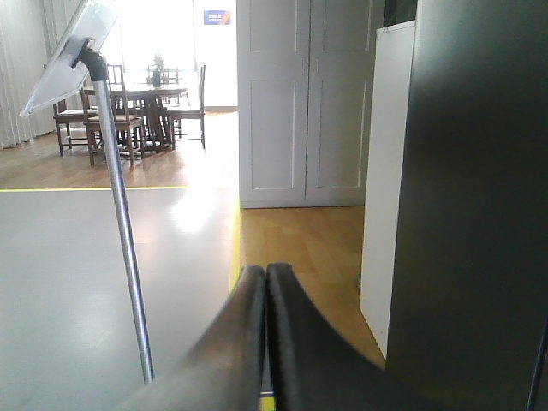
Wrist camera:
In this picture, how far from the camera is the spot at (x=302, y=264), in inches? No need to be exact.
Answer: 83 inches.
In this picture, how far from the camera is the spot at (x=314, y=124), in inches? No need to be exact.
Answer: 107 inches.
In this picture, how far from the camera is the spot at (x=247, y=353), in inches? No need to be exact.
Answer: 3 inches.
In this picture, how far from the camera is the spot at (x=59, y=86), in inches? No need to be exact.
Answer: 27 inches.
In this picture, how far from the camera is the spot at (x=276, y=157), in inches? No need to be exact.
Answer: 110 inches.
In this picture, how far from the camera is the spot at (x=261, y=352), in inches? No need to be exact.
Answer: 3 inches.
